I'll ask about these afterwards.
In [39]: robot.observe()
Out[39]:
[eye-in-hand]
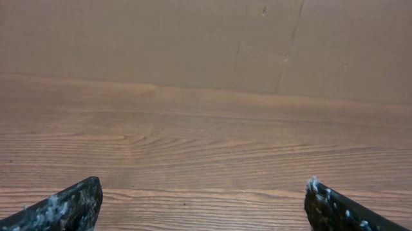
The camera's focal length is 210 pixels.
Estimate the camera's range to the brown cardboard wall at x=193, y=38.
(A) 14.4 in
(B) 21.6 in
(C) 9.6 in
(B) 21.6 in
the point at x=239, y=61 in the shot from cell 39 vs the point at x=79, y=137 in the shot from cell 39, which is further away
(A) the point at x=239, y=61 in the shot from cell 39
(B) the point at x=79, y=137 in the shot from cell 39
(A) the point at x=239, y=61 in the shot from cell 39
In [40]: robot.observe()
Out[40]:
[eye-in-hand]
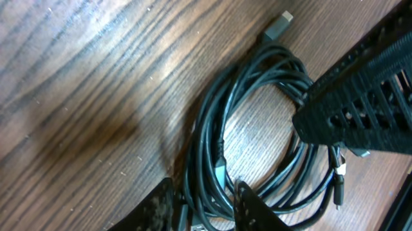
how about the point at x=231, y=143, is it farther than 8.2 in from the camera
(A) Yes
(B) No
(B) No
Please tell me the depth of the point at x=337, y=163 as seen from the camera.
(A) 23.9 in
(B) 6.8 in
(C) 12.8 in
(B) 6.8 in
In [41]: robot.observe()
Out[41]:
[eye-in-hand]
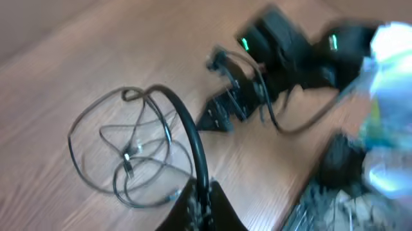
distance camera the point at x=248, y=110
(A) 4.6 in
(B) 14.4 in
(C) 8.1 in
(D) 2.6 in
(B) 14.4 in
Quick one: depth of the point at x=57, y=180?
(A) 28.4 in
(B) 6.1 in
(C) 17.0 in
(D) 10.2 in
(C) 17.0 in
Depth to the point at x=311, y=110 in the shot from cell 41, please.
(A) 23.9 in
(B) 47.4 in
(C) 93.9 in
(A) 23.9 in
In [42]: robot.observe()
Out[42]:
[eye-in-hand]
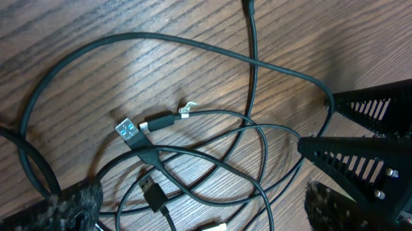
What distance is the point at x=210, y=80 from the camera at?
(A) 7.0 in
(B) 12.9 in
(A) 7.0 in
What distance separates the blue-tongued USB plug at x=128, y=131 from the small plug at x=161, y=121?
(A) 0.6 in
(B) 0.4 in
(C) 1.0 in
(C) 1.0 in
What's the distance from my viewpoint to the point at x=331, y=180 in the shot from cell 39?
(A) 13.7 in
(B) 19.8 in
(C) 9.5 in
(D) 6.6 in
(A) 13.7 in
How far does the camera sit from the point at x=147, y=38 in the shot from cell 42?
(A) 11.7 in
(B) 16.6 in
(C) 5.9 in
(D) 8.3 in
(C) 5.9 in
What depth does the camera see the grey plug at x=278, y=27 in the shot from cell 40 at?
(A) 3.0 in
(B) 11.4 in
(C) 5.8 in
(C) 5.8 in
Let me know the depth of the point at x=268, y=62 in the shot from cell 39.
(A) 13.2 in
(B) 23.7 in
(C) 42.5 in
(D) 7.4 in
(B) 23.7 in
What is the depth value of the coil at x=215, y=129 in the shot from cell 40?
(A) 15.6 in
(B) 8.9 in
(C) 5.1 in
(C) 5.1 in
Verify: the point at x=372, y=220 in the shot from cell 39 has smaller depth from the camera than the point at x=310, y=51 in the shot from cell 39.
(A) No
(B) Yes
(B) Yes
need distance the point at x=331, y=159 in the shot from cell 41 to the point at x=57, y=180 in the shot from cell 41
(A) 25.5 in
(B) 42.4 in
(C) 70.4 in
(A) 25.5 in
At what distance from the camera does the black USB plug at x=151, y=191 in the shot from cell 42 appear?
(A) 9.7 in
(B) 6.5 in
(B) 6.5 in
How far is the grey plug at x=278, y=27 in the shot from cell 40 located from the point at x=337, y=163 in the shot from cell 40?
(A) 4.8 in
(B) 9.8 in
(A) 4.8 in
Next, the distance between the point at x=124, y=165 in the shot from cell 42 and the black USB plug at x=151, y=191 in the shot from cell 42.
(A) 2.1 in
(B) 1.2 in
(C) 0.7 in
(B) 1.2 in
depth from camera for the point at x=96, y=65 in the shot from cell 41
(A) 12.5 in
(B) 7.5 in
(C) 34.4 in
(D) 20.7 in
(D) 20.7 in
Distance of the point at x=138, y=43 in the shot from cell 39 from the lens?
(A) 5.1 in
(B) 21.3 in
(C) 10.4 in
(B) 21.3 in
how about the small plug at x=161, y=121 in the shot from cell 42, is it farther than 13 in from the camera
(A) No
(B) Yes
(A) No
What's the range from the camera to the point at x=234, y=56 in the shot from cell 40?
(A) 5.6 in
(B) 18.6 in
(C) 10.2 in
(A) 5.6 in
